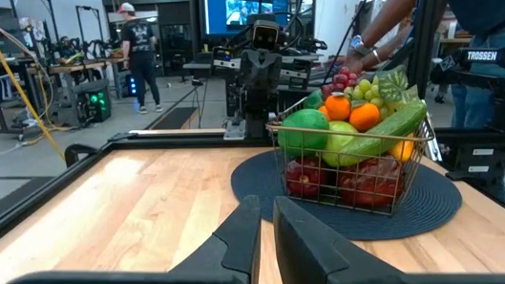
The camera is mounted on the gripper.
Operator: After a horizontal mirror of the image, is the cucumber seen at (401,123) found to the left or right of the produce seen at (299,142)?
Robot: left
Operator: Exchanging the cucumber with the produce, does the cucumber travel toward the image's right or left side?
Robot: left
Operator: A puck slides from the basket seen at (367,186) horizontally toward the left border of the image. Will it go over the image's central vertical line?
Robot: yes
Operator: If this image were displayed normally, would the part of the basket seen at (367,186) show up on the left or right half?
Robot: right
